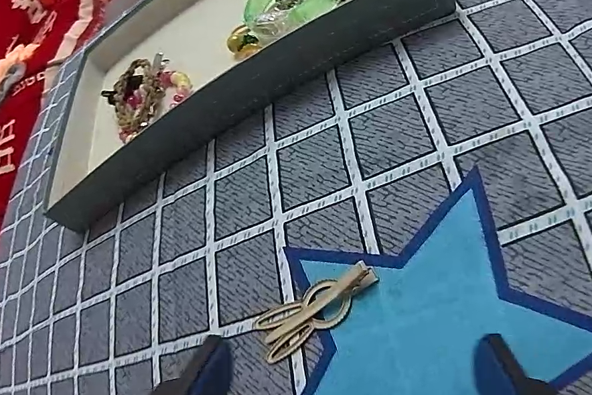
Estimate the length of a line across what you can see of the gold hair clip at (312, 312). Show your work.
True size ≈ 5.3 cm
Edges: (263, 342), (376, 275)
Size in the image = √((376 − 263)² + (342 − 275)²) = 131 px
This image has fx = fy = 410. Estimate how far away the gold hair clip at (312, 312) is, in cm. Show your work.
Depth = focal length × true size ÷ size in the image = 410 × 5.3 ÷ 131 = 16.6 cm
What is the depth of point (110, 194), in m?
0.230
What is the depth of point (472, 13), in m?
0.194
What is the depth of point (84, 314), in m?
0.217
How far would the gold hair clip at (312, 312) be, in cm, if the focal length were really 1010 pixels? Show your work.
Depth = focal length × true size ÷ size in the image = 1010 × 5.3 ÷ 131 = 40.9 cm
